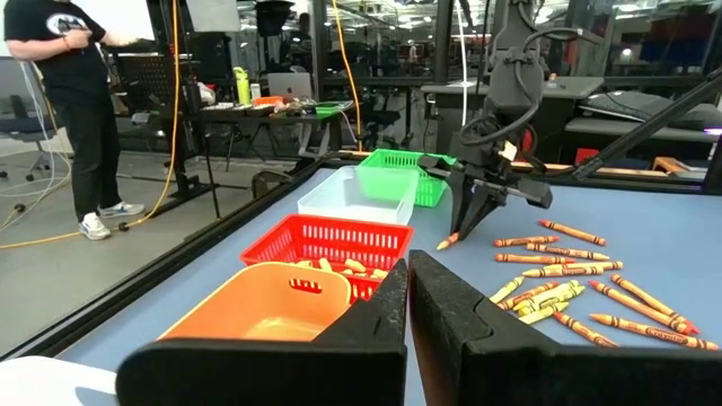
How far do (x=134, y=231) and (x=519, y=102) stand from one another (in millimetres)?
2542

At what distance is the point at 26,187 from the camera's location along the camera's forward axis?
314.5cm

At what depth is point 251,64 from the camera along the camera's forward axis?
3.478 metres

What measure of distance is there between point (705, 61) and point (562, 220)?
11.628 feet

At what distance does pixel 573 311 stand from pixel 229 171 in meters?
3.500

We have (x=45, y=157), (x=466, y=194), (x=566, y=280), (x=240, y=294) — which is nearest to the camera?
(x=240, y=294)

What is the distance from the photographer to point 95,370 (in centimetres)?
20.0

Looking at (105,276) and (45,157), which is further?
(45,157)

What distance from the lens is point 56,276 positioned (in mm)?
1855

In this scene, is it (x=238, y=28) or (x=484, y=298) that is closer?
(x=484, y=298)

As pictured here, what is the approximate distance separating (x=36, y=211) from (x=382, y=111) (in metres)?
2.932

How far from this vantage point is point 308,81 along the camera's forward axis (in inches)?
93.29

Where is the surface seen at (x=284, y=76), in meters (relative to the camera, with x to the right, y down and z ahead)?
(-0.522, -0.857, 2.395)

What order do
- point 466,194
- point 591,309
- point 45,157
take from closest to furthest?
point 591,309 → point 466,194 → point 45,157

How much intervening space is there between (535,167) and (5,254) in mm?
2782

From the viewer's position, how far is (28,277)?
1.847m

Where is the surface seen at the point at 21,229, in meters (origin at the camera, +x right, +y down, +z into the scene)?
(-2.251, 0.151, 2.379)

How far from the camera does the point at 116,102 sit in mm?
2268

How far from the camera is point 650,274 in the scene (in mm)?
407

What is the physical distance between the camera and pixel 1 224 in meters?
2.437

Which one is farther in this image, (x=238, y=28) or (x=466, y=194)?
(x=238, y=28)

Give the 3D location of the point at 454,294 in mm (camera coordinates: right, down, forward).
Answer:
(18, 18, 75)

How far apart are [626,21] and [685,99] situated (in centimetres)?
312.7
